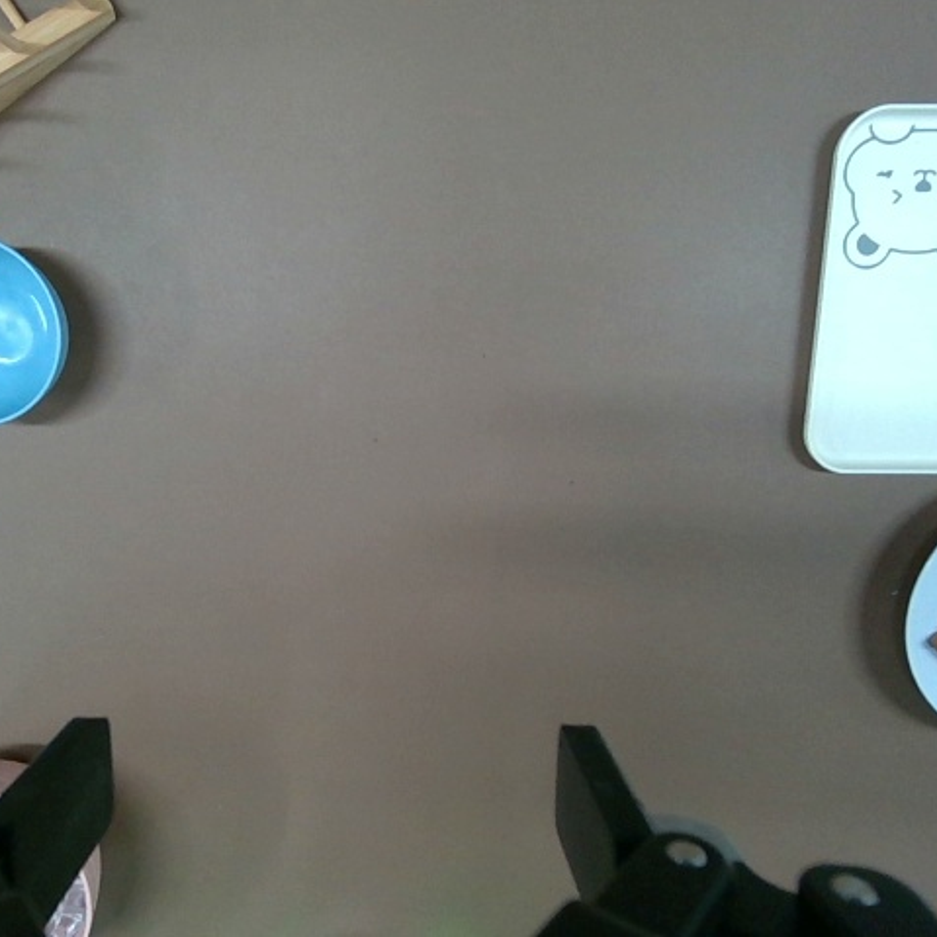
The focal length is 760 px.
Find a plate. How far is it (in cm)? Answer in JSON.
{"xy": [906, 388], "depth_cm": 57.6}
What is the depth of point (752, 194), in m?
0.555
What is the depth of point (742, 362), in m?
0.577
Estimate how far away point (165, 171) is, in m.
0.561
